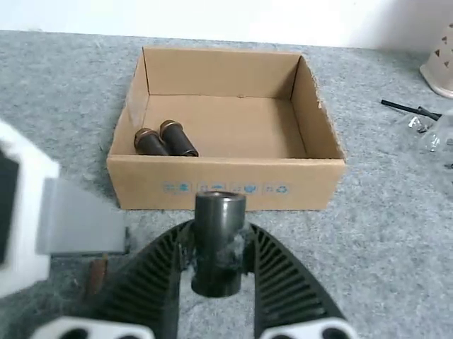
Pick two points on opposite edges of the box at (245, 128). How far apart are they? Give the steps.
Real size: about 15.3 cm
Edge pixels: (116, 127), (333, 130)
Size in pixels = sqrt((333 - 116)^2 + (130 - 127)^2) = 217 px
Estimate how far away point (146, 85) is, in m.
0.305
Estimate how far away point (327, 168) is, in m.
0.205
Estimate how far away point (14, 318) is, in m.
0.174
